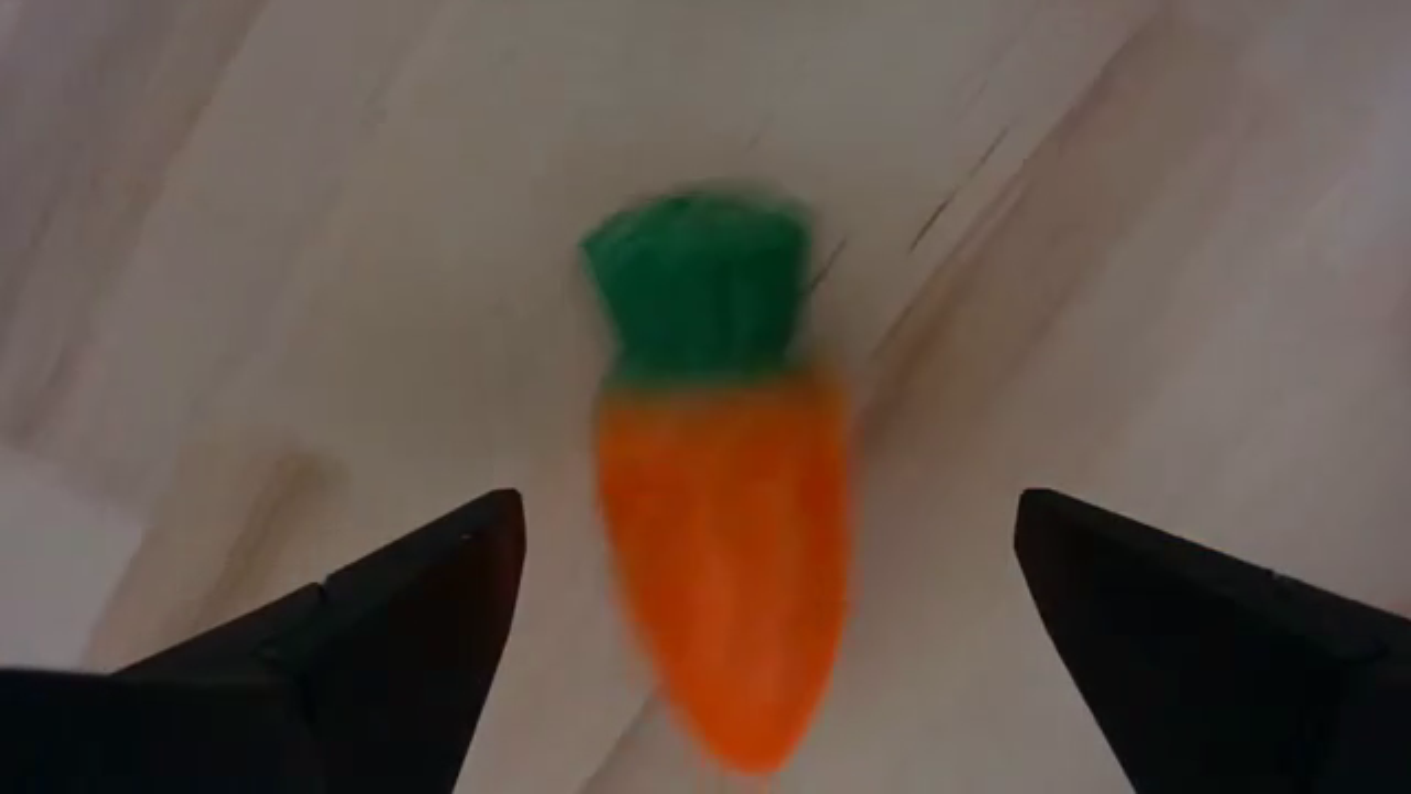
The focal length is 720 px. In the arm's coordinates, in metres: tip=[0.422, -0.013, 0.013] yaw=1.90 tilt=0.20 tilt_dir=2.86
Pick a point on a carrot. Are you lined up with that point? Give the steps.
Carrot: pixel (724, 541)
Going straight down, the gripper lands at: (776, 528)
Gap right in the picture: about -0.008 m
Gap up in the picture: about -0.001 m
Picture right, in the arm's axes = (cos(yaw), sin(yaw)) = (cos(1.90), sin(1.90)) = (-0.323, 0.946)
Picture up, in the arm's axes = (-sin(yaw), cos(yaw)) = (-0.946, -0.323)
Move = gap right * picture right + gap up * picture up = -0.008 * (-0.323, 0.946) + (-0.001) * (-0.946, -0.323) = (0.004, -0.007) m
Target = tip + move = (0.422, -0.013) + (0.004, -0.007) = (0.426, -0.020) m
Distance to move = sqrt(0.004^2 + (-0.007)^2) = 0.008 m
Lined up (within 0.02 m)? 0.008 < 0.02, so yes
